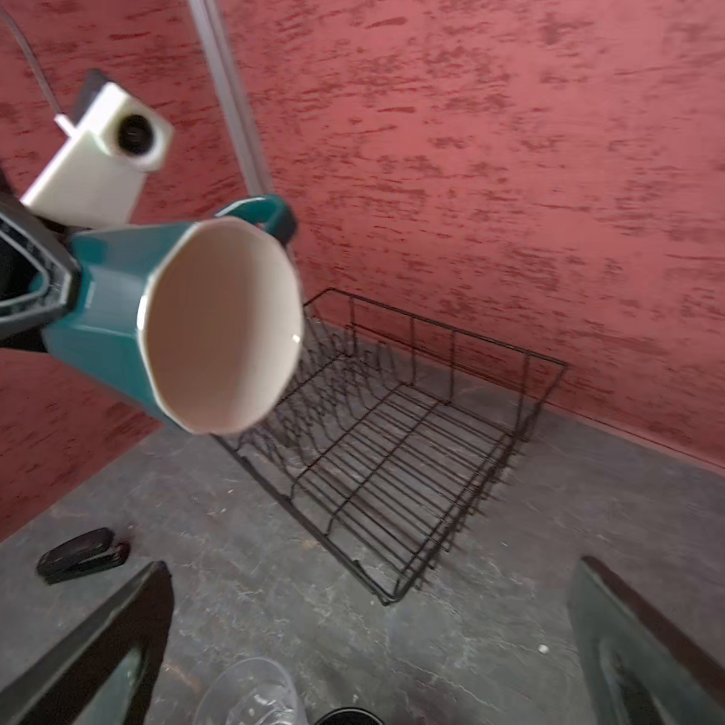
(1) how far sideways is the teal mug near column 173, row 290 from the tool tip
(A) 68 mm to the right
(B) 68 mm to the left
Solution: (B) 68 mm to the left
(2) What is the projected distance from the fingertips to the teal mug near column 173, row 290 along the approach direction?
(A) 73 mm
(B) 37 mm
Solution: (A) 73 mm
